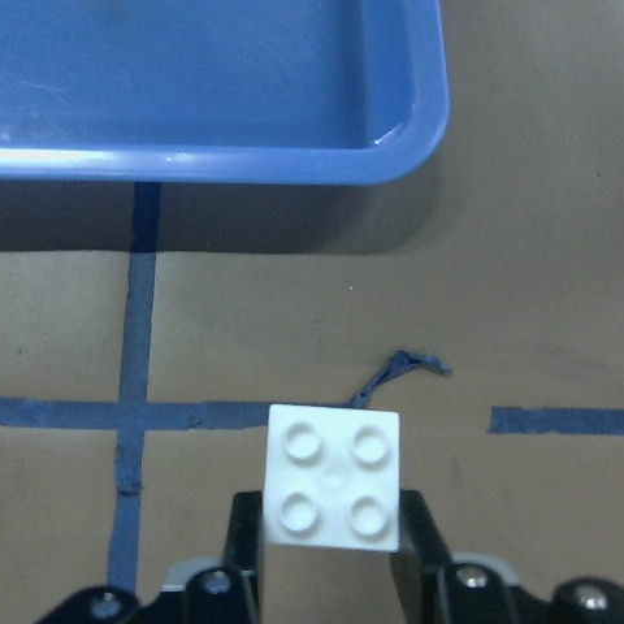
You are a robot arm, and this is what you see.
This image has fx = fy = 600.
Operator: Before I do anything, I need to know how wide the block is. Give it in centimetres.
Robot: about 3.1 cm
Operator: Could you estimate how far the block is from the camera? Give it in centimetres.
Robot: about 14.0 cm
